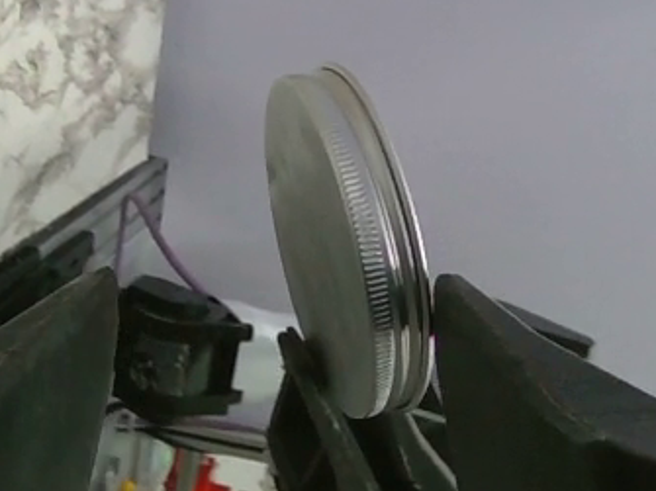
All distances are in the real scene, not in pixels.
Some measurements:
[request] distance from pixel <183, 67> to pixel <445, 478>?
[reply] 63.3 cm
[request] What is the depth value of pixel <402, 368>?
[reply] 15.9 cm
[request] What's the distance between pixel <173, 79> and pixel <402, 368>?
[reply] 67.6 cm
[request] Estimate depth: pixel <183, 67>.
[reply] 77.5 cm
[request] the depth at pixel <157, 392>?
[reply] 50.4 cm
